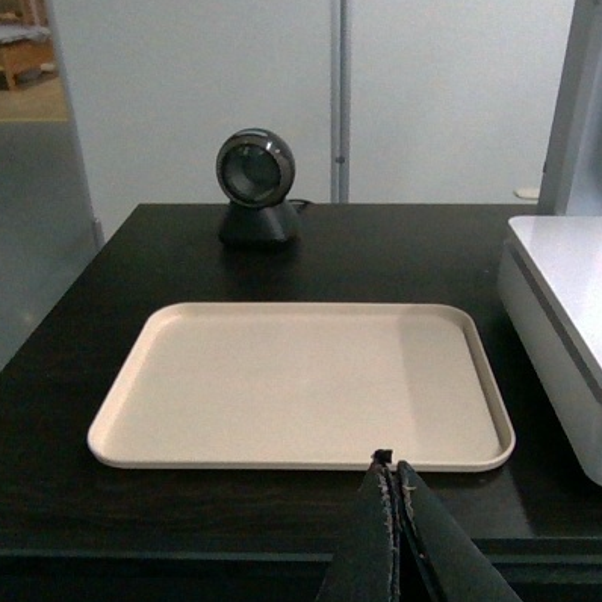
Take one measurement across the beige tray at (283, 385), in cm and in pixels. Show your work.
True size ≈ 30.0 cm
Endpoints: (114, 384), (497, 388)
Apparent size = √((497 − 114)² + (388 − 384)²) = 383 px
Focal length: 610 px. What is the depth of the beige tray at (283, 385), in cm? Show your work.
Depth = focal length × true size / apparent size = 610 × 30.0 / 383 = 47.8 cm
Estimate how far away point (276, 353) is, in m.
0.540
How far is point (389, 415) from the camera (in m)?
0.463
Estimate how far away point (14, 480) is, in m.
0.410
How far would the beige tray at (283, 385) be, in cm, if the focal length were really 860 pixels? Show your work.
Depth = focal length × true size / apparent size = 860 × 30.0 / 383 = 67.4 cm
